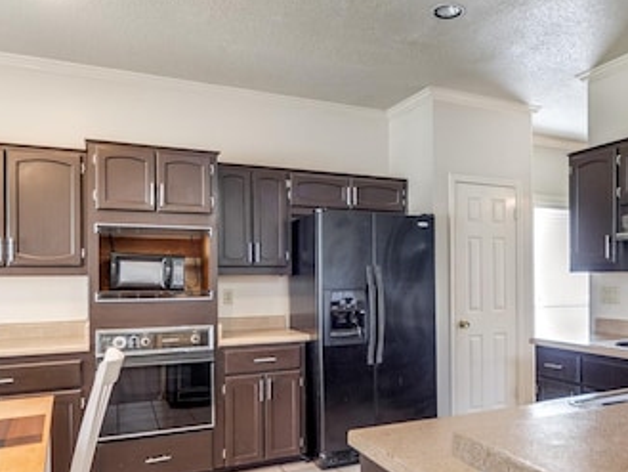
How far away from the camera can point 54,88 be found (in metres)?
4.07

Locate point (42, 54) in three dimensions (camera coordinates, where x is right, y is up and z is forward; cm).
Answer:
(-165, 112, 393)

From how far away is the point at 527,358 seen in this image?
4364 mm

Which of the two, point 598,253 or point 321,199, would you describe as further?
point 321,199

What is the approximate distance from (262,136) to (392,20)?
1.63 m

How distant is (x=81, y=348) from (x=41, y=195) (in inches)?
37.8

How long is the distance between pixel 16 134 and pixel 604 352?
152 inches

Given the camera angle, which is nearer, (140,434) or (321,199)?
(140,434)

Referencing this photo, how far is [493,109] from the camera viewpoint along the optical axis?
4.45 meters

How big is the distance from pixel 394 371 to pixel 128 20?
2678mm

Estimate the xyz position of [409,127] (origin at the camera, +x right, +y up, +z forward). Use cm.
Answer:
(81, 88, 455)

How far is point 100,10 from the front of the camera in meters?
3.24

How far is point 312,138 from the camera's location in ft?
15.1

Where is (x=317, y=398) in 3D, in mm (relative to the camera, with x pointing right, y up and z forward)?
(44, -1103, 3731)

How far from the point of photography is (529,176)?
4.53 metres

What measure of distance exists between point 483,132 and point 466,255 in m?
1.02

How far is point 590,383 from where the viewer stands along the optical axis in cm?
282

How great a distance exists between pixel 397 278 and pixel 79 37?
243cm

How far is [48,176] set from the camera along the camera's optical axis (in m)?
3.70

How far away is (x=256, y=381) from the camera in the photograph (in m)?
3.74

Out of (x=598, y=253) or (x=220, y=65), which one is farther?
(x=220, y=65)
